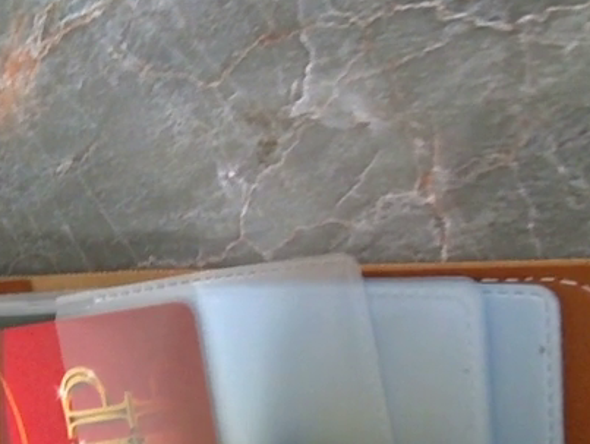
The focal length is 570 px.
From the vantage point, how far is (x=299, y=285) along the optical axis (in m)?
0.088

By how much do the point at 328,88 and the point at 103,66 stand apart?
0.044 metres

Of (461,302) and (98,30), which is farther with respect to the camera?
(98,30)

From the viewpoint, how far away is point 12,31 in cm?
11.4

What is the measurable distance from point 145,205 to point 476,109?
0.195 feet

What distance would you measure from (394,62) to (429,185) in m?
0.019

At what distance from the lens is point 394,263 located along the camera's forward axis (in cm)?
9.1

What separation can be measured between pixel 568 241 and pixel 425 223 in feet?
0.066

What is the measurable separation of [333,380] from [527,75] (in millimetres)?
52

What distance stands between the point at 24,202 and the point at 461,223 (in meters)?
0.086

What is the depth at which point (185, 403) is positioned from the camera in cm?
9.2

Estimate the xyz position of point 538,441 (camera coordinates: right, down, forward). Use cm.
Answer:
(3.4, 3.0, 7.8)

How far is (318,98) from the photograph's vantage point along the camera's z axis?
0.306ft

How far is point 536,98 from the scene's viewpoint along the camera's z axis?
82 millimetres

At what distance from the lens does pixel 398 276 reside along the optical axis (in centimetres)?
8.9

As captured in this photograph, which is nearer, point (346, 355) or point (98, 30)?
point (346, 355)

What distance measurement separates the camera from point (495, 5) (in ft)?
0.274

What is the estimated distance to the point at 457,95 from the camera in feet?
0.282

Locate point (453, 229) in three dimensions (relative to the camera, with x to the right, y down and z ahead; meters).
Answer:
(0.024, 0.001, 0.087)

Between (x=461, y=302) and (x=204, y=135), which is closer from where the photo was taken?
(x=461, y=302)

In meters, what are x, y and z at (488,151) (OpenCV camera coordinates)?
(0.028, -0.010, 0.085)
